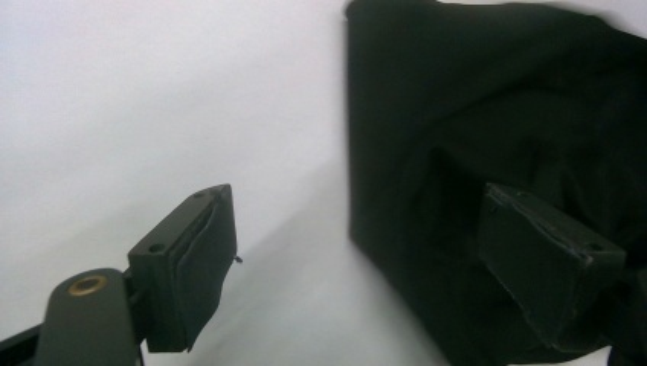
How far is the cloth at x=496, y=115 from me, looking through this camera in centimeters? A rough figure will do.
Roughly 20 cm from the viewpoint.
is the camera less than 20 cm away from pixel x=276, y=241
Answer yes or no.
Yes
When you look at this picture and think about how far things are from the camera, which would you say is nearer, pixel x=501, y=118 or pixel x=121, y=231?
Pixel x=121, y=231 is closer.
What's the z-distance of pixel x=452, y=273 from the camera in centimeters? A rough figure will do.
It's 13 cm away.
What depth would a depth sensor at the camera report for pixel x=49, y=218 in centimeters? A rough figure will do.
Looks like 12 cm.
